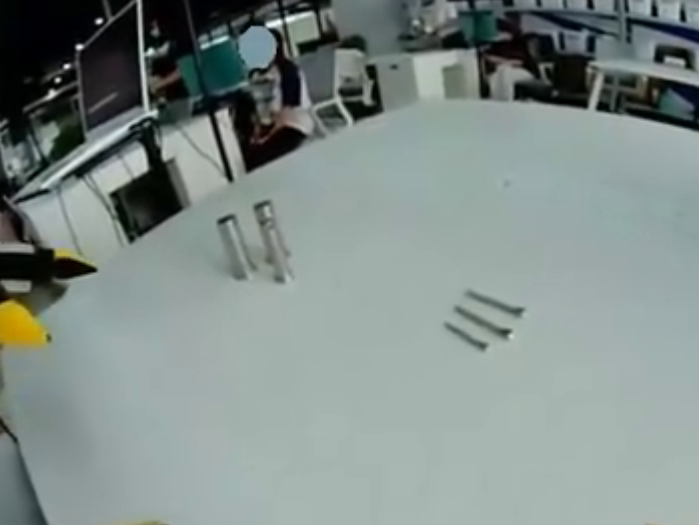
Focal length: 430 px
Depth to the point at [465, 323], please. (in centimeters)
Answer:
29.9 centimeters
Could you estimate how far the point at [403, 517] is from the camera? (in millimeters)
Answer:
181 millimeters
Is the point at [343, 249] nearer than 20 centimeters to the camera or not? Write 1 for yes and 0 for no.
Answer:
0
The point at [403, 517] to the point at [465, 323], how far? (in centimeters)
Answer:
15.5 centimeters
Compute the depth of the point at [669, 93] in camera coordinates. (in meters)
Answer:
3.358 meters
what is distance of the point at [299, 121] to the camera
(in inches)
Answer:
95.6 inches
